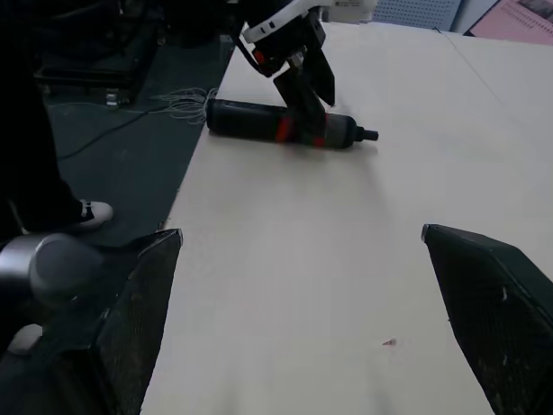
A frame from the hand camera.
Query: Depth estimate for the spot at (394, 203), please. In cm, please. Roughly is fine. Number only.
Result: 31
Query: Depth estimate for the spot at (189, 268), please. In cm, please. Roughly is fine. Number only.
Result: 24
Query: Depth estimate for the spot at (326, 200), please. In cm, please. Roughly is fine. Number only.
Result: 31
